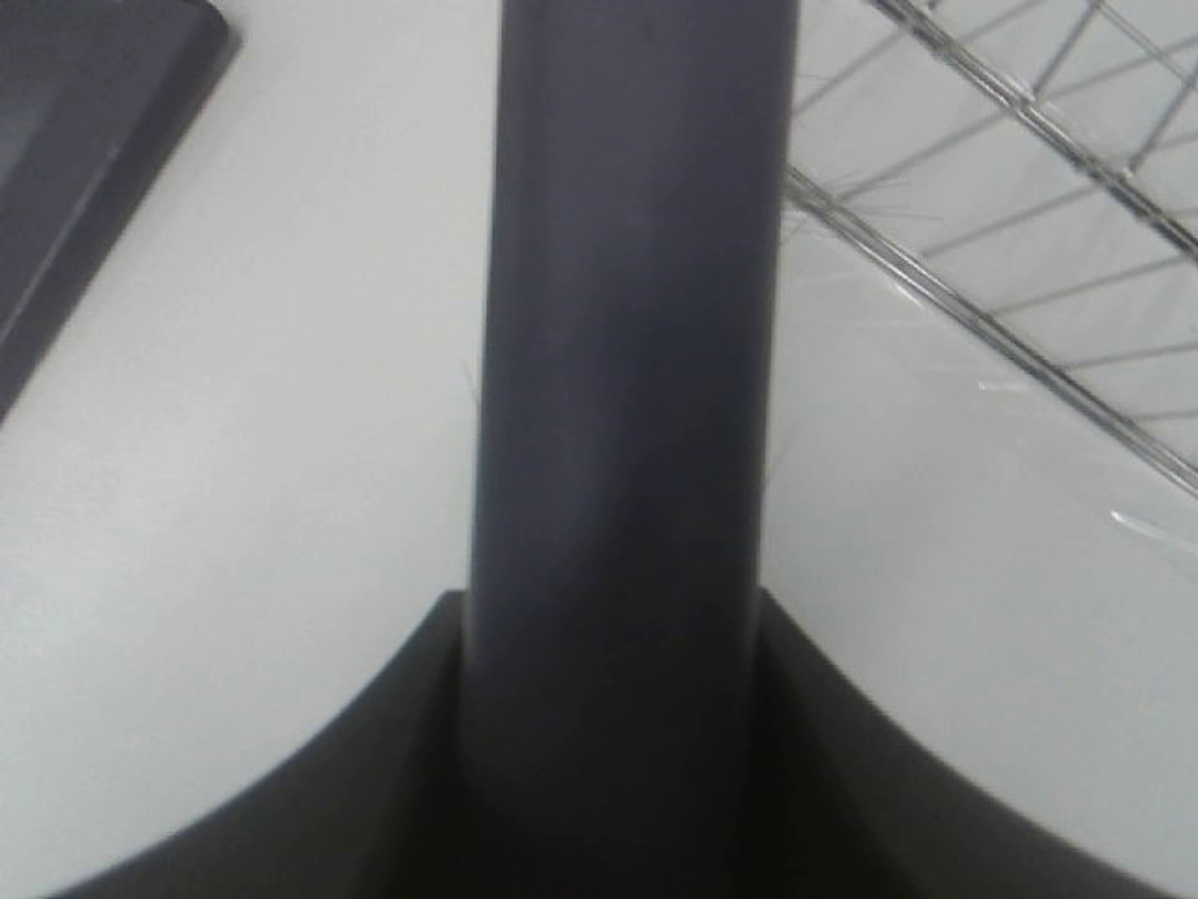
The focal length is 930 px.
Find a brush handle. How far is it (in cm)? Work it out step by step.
Position in the image: (626, 373)
Endpoints: (481, 438), (763, 456)
Span in the image = √((763 − 481)² + (456 − 438)²) = 283 px
True span ≈ 2.9 cm
Depth = focal length × true span / span in the image = 930 × 2.9 / 283 = 9.5 cm
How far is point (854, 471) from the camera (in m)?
0.344
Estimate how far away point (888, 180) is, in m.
0.351
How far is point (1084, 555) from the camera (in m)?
0.364
